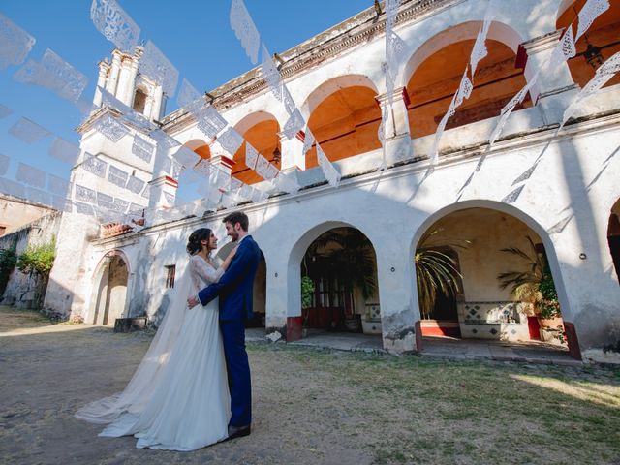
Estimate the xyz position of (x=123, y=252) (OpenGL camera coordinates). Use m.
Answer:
(-7.50, -0.80, -11.27)

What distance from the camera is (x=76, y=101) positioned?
311 cm

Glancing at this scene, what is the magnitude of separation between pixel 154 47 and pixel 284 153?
195 inches

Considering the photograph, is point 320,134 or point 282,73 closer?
point 282,73

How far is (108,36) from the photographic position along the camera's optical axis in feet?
8.51

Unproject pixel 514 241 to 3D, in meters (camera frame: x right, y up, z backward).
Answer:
(5.54, -0.25, -7.58)

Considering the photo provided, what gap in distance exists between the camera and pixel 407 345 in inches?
208

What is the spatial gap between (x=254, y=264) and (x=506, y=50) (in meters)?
9.79

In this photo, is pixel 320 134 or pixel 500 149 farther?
pixel 320 134

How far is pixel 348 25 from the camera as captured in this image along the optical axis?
7.68 meters

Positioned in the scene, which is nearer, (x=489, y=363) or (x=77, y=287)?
(x=489, y=363)

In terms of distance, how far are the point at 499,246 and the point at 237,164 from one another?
1065 centimetres

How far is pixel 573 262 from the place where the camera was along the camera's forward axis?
437cm

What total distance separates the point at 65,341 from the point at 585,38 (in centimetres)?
1553

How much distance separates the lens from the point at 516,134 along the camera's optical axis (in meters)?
5.06

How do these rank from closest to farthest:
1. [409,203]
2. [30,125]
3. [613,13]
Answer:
1. [30,125]
2. [409,203]
3. [613,13]

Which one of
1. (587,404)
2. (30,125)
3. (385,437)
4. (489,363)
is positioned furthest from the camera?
(489,363)

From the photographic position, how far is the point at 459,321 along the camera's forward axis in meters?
7.79

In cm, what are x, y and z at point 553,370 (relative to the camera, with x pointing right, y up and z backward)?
(348, -197, -400)

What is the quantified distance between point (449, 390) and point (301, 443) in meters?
2.06

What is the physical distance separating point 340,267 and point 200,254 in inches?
273

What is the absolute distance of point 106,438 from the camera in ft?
6.43

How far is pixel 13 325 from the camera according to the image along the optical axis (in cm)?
982
